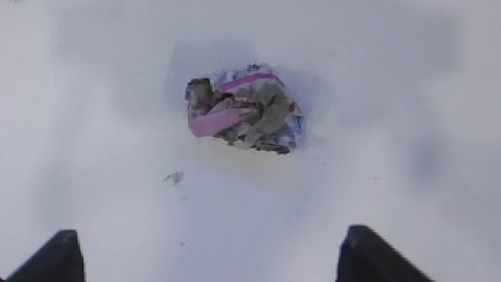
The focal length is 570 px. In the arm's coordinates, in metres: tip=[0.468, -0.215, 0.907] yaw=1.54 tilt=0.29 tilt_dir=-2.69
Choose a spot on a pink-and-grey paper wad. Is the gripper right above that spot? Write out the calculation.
Pink-and-grey paper wad: pixel (240, 109)
Where the gripper would land: (236, 147)
Offset right in the image ~ 0.002 m
Offset up in the image ~ 0.015 m
Image right, in the arm's axes = (cos(yaw), sin(yaw)) = (cos(1.54), sin(1.54)) = (0.031, 1.000)
Image up, in the arm's axes = (-sin(yaw), cos(yaw)) = (-1.000, 0.031)
Move = offset right * image right + offset up * image up = 0.002 * (0.031, 1.000) + 0.015 * (-1.000, 0.031) = (-0.015, 0.002) m
Target = tip + move = (0.468, -0.215) + (-0.015, 0.002) = (0.453, -0.213) m
Distance to move = sqrt((-0.015)**2 + 0.002**2) = 0.015 m
Lined up (within 0.02 m)? 0.015 < 0.02, so yes
